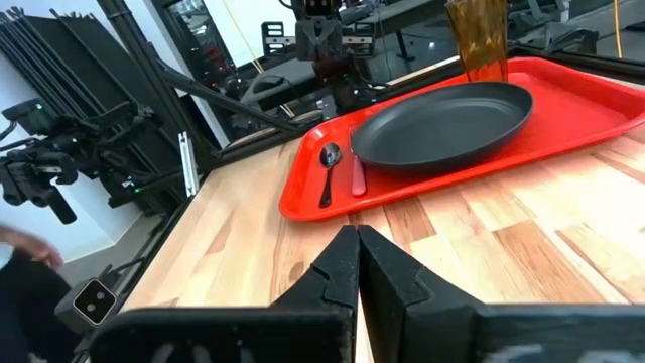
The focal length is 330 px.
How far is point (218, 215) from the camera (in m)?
0.56
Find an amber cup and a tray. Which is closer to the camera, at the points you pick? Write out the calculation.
Amber cup: pixel (478, 16), depth ≈ 50.4 cm
Tray: pixel (590, 107), depth ≈ 41.3 cm
Comparison: 41.3 < 50.4
Answer: tray
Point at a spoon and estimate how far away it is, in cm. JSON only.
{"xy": [330, 152], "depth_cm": 55.7}
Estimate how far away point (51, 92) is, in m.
2.46
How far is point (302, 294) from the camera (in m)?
0.06
